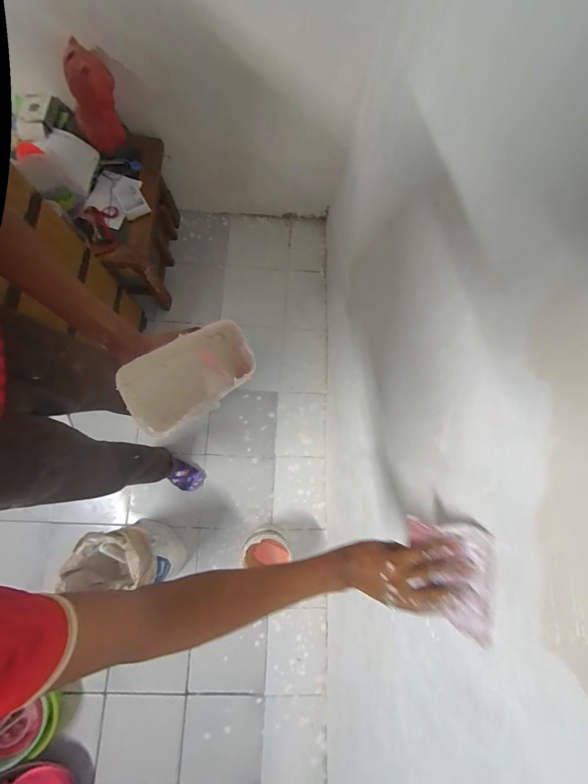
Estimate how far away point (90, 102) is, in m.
0.953
